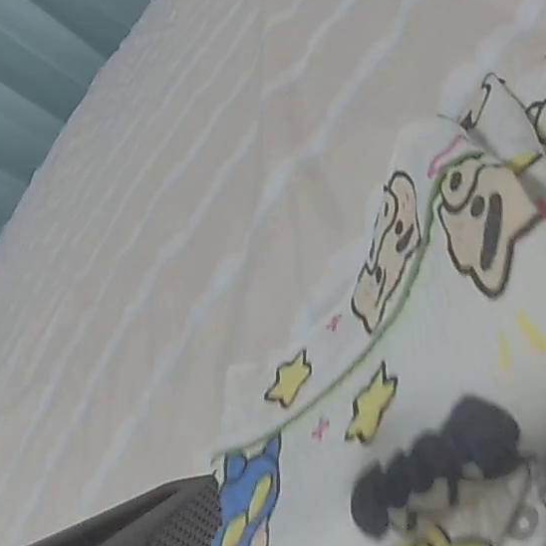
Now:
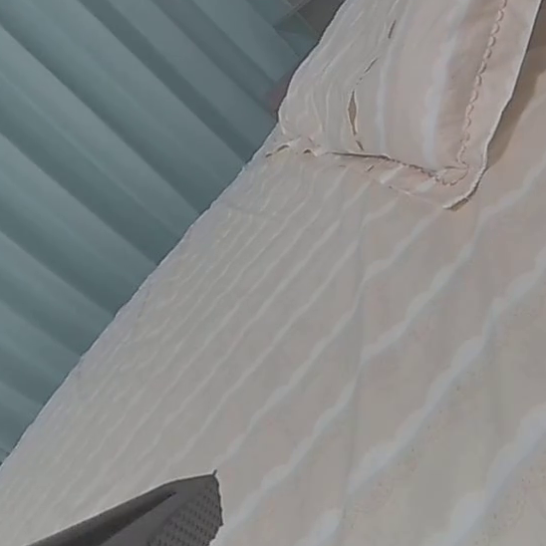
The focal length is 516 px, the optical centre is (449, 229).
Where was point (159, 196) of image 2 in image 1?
[73, 55]
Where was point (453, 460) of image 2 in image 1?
[359, 160]
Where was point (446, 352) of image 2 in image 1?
[352, 63]
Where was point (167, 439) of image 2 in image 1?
[76, 257]
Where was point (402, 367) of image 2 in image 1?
[304, 93]
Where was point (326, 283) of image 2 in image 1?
[228, 53]
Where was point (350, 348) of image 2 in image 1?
[250, 97]
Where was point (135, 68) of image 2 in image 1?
out of view
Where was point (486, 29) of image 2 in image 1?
out of view
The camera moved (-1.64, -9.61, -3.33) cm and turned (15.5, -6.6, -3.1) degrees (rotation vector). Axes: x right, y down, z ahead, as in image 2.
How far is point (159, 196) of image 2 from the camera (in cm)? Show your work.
Match in image 1: (73, 55)
Lens distortion: too large to triangulate
Depth ≈ 136.6 cm
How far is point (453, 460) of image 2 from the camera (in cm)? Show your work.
Match in image 1: (359, 160)
Lens distortion: too large to triangulate
Depth ≈ 27.0 cm
